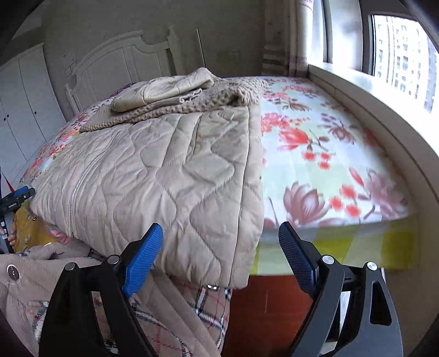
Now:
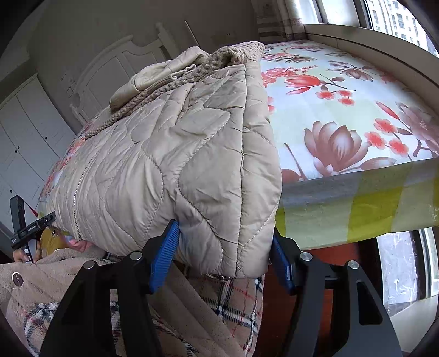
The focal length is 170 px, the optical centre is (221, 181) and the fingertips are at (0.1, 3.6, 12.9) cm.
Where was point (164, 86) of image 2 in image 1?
[171, 106]
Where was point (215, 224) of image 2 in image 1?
[216, 251]
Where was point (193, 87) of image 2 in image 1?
[199, 119]
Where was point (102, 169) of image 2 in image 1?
[112, 181]
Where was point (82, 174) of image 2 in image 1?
[83, 175]
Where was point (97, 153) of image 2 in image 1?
[100, 158]
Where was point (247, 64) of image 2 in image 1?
[251, 108]
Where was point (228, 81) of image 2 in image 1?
[234, 129]
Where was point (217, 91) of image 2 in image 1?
[224, 136]
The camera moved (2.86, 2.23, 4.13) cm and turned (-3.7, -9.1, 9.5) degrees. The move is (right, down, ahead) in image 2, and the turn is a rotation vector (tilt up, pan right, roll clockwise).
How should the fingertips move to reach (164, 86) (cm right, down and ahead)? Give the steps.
In image 1: (171, 106)
Lens distortion: too large to triangulate
Depth ~ 25.5 cm
Right of the camera ~ -10.1 cm
Down from the camera ~ -16.8 cm
Offset = (right, down, depth) - fingertips = (-10.1, -16.8, 25.5) - (0.1, 3.6, 12.9) = (-10.2, -20.4, 12.6) cm
Would closing now pinch that exact spot? no
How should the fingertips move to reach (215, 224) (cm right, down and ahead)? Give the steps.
In image 1: (216, 251)
Lens distortion: small
Corrected for the turn = (216, 251) rotated by (3.7, 9.1, -9.5) degrees = (253, 237)
Parallax in x = 253 - 215 = 38 px
Pixels from centre = 253 - 221 = 32 px
Depth = (focal length * move right - pixels from centre * move ahead) / parallax = (170 * 2.86 - 32 * 4.13) / 38 = (486.2 - 132.16) / 38 = 354.04 / 38 = 9.3 cm
Right of the camera = (x - centre x) * depth / focal length = (215 - 221) * 9.3 / 170 = -0.3 cm
Down from the camera = (y - centre y) * depth / focal length = (224 - 181) * 9.3 / 170 = 2.4 cm
Offset = (right, down, depth) - fingertips = (-0.3, 2.4, 9.3) - (0.1, 3.6, 12.9) = (-0.4, -1.2, -3.6) cm
Would closing now pinch that exact spot? no
